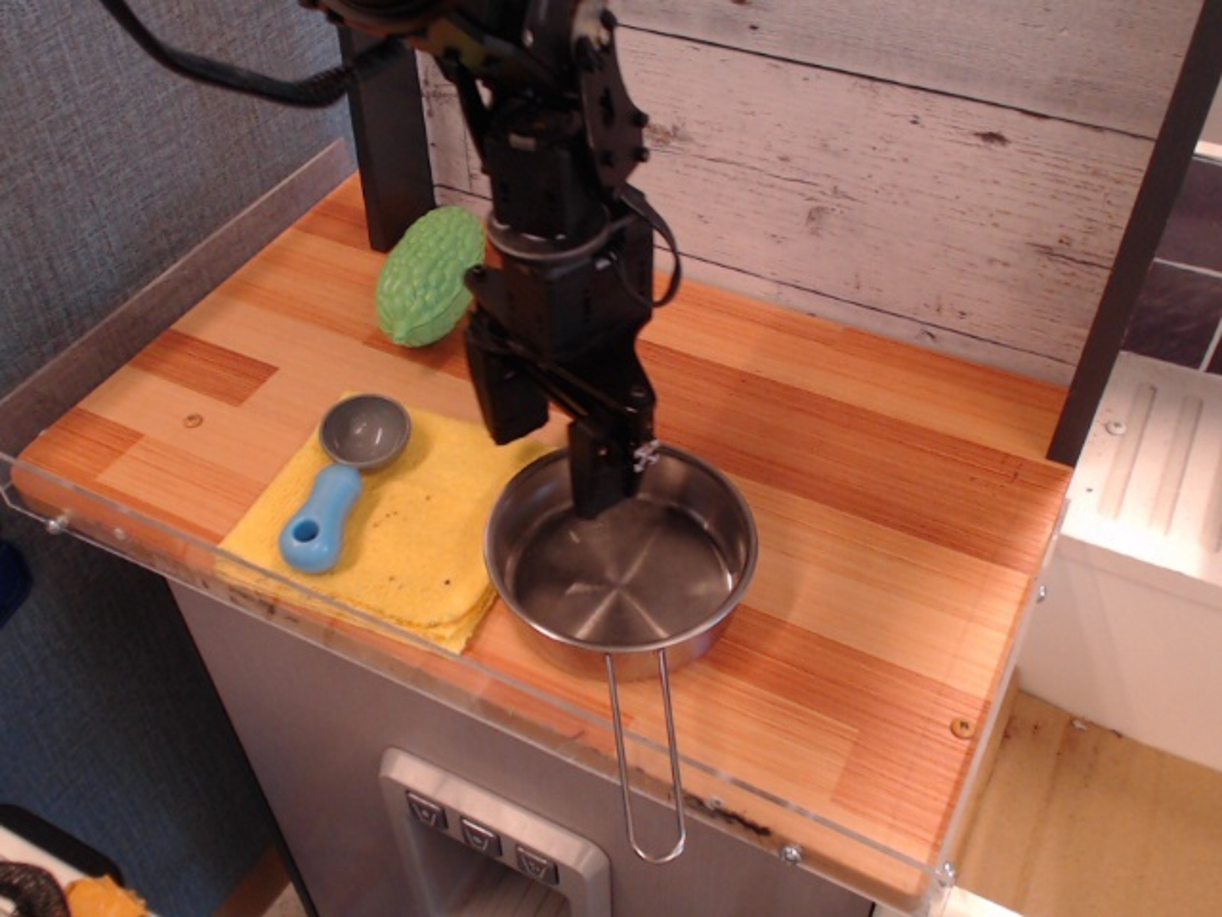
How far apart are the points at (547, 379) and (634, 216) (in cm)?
6.9
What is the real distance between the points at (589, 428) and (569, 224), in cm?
6.9
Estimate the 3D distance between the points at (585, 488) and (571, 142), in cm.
12.3
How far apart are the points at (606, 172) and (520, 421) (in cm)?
13.5
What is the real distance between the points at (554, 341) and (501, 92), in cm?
8.1
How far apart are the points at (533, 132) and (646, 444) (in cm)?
10.9
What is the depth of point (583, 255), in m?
0.368
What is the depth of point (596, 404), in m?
0.394
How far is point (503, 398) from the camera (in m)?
0.450
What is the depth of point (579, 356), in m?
0.395
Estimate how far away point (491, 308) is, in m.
0.417
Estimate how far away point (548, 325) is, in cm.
38.5
